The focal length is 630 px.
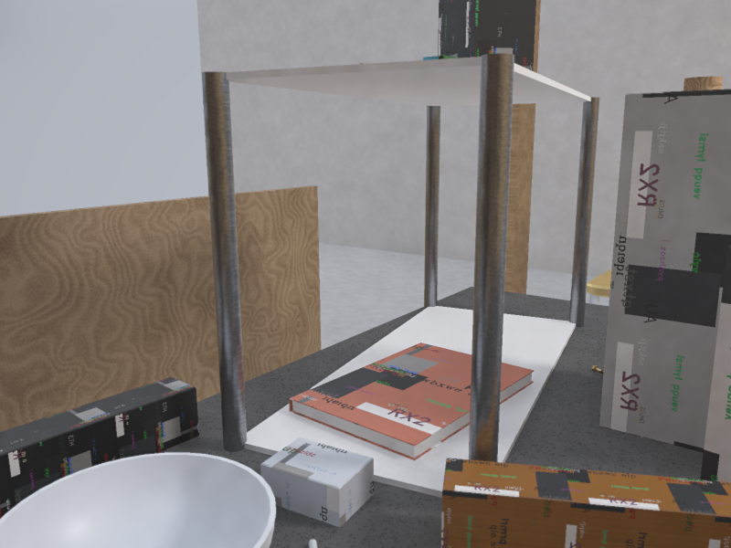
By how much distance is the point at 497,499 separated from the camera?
0.37m

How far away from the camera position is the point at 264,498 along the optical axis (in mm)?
369

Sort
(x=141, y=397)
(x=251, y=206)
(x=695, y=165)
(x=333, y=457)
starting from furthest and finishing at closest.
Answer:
(x=251, y=206)
(x=141, y=397)
(x=695, y=165)
(x=333, y=457)

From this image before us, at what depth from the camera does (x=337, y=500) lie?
1.351ft

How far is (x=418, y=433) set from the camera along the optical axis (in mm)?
508

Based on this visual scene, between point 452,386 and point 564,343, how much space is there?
229 millimetres

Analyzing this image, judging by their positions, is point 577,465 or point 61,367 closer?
point 577,465

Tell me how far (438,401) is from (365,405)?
66 mm

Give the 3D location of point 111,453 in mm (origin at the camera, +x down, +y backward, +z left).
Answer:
(138, -484, 195)

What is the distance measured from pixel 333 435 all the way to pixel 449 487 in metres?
0.17

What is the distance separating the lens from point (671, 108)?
481 mm

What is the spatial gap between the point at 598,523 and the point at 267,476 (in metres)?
0.22

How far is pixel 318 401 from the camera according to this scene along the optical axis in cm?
57.1

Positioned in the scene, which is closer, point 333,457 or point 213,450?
point 333,457

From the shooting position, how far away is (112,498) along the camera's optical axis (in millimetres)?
397

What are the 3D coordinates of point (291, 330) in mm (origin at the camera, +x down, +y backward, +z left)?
(112, -1252, 146)

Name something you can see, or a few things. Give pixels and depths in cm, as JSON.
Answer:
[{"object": "box", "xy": [319, 480], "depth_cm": 41.8}, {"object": "book", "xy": [404, 399], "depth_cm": 57.4}]

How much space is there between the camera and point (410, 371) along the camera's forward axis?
25.31 inches
